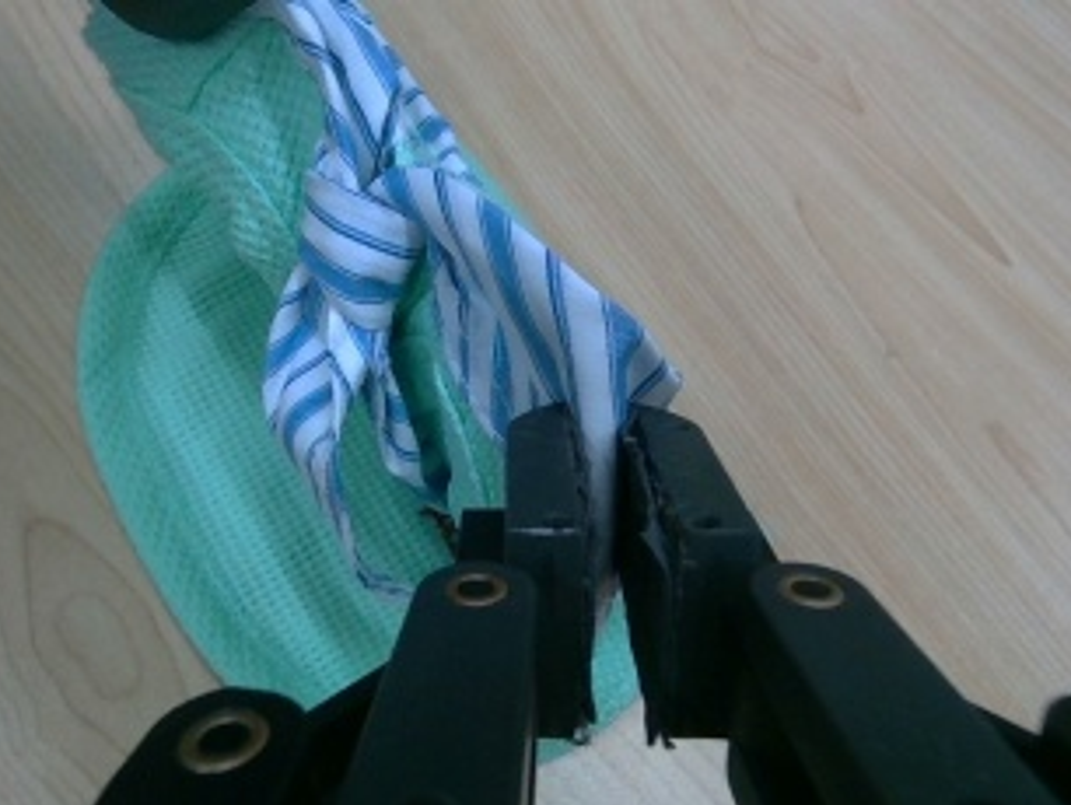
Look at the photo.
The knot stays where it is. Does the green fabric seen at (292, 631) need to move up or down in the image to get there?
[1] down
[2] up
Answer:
[2] up
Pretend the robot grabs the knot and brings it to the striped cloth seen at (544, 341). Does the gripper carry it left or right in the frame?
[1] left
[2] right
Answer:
[2] right
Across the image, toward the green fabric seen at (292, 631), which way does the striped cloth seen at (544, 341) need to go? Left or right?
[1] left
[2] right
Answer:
[1] left
